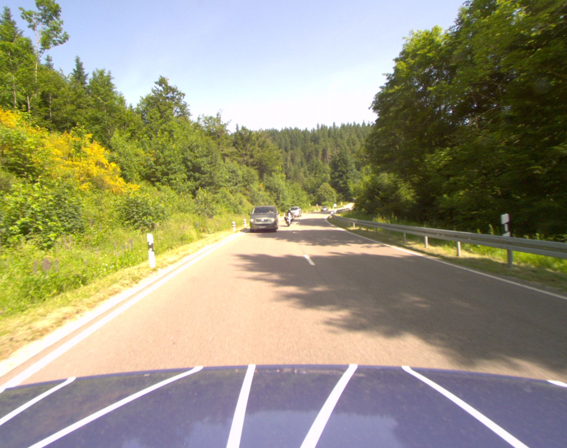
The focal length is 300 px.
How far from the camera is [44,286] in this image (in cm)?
614

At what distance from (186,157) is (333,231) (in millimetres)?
24039

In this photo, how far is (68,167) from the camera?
20.3m

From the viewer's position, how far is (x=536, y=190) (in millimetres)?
13173

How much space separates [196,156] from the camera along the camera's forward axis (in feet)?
125

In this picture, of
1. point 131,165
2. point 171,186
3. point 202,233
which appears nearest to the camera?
point 202,233

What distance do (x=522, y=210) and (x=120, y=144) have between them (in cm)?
3078

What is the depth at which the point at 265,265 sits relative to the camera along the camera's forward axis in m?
9.22

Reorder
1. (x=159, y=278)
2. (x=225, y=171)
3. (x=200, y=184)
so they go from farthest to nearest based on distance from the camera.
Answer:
(x=225, y=171)
(x=200, y=184)
(x=159, y=278)

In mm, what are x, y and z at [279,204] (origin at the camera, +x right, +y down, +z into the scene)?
(-1346, -4531, 67233)

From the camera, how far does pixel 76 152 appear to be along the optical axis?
71.9 feet

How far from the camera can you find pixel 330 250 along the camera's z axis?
12431mm

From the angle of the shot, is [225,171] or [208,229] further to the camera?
[225,171]

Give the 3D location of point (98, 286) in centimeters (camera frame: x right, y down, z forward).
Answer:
(-496, 167, 757)

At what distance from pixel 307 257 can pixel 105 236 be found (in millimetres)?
8367

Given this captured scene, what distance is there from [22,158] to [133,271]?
1050cm

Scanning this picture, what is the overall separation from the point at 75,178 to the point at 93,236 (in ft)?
33.9

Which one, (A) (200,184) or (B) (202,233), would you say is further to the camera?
(A) (200,184)

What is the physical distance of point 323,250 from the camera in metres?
12.5

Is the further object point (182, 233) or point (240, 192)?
point (240, 192)

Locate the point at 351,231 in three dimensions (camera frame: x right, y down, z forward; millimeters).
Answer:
(4627, 514, 21938)

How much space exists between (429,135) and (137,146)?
32317 mm

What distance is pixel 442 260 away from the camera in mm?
9944
